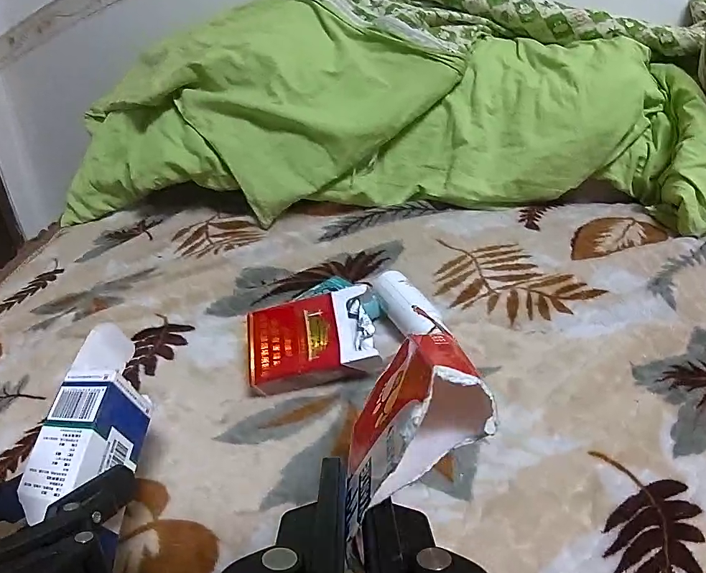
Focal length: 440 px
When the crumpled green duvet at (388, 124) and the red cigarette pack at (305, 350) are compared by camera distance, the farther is the crumpled green duvet.
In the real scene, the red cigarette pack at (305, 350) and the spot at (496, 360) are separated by 13.0 centimetres, point to point.
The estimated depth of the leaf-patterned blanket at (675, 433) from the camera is 20.4 centimetres.
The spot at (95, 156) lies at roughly 66.0 centimetres from the camera.
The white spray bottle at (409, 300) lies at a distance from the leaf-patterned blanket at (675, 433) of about 20.5 centimetres.
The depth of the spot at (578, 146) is 49.8 centimetres.
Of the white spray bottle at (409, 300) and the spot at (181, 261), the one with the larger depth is the spot at (181, 261).
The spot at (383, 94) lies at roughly 54.5 centimetres from the camera.
